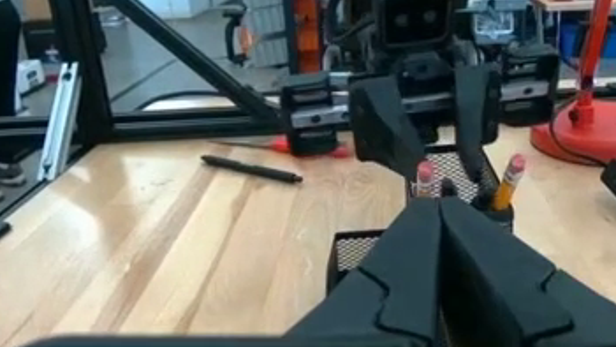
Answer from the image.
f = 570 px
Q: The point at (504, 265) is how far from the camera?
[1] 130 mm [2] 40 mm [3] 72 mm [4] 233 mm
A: 3
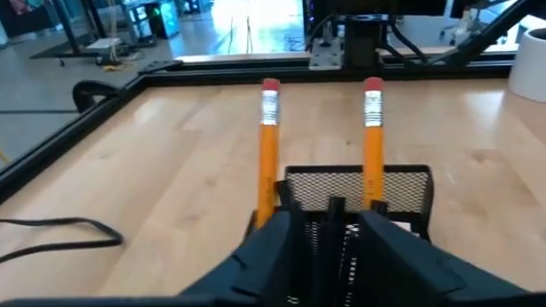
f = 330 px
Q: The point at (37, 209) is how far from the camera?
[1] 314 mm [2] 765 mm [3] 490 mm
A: 1
